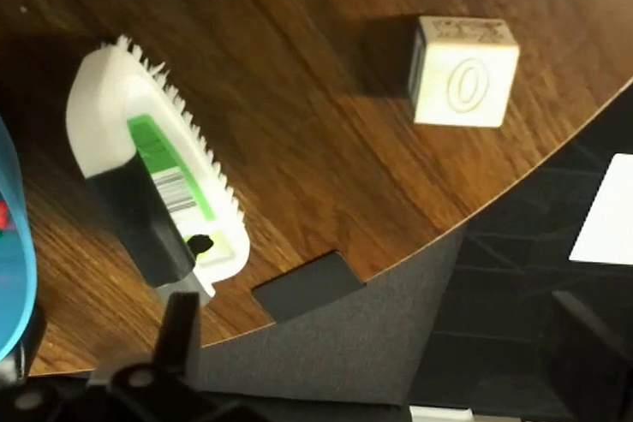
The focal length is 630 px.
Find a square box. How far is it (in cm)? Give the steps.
Location: (465, 46)
Opposite edges: (460, 125), (466, 18)
Size in pixels = sqrt((466 - 460)^2 + (125 - 18)^2) = 107 px
True size ≈ 3.7 cm
Distance = focal length * true size / size in pixels = 630 * 3.7 / 107 = 21.8 cm
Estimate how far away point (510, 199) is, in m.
1.471
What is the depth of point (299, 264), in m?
0.301
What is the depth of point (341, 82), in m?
0.247
